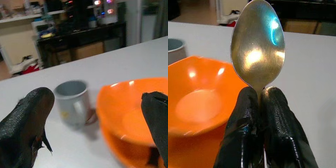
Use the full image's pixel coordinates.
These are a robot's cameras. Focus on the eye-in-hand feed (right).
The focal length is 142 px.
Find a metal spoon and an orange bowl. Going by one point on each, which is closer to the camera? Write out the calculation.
Metal spoon: at (258, 48), depth ≈ 11.5 cm
Orange bowl: at (189, 98), depth ≈ 27.6 cm
Depths: 11.5 < 27.6
Closer to the camera: metal spoon
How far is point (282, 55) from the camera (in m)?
0.12
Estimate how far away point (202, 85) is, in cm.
29.5
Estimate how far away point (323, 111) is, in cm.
29.0
